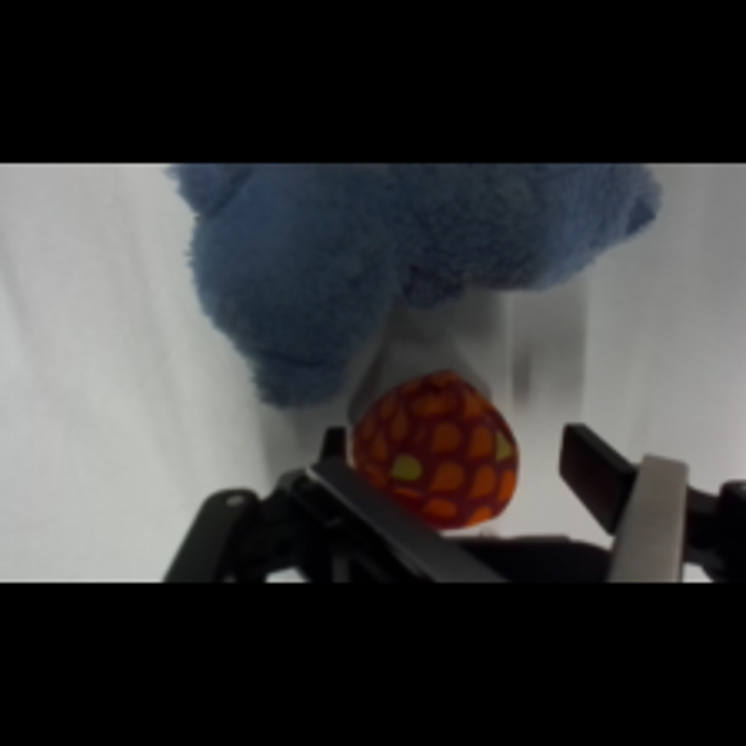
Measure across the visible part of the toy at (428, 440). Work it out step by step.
Physical size ≈ 6.2 cm
Opposite edges: (385, 397), (500, 512)
Apparent size = √((500 − 385)² + (512 − 397)²) = 163 px
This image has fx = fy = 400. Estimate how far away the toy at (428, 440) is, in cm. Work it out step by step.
Depth = focal length × physical size ÷ apparent size = 400 × 6.2 ÷ 163 = 15.2 cm
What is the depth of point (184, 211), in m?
0.169
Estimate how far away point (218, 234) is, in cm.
10.7
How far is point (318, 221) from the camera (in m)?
0.107
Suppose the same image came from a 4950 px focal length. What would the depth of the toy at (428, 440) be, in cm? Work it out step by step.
Depth = focal length × physical size ÷ apparent size = 4950 × 6.2 ÷ 163 = 188.3 cm
